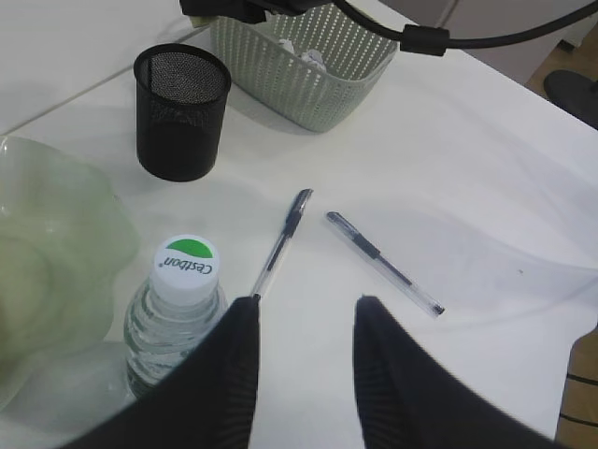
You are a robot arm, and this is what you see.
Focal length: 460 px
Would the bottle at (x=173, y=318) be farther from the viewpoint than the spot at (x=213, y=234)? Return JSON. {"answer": false}
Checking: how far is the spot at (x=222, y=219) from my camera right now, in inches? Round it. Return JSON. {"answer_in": 18}
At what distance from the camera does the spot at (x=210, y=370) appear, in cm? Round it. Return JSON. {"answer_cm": 8}
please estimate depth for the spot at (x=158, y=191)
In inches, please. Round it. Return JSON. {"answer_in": 18}
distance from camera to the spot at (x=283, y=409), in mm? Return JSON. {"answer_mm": 365}
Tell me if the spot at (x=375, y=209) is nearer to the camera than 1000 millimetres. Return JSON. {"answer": true}
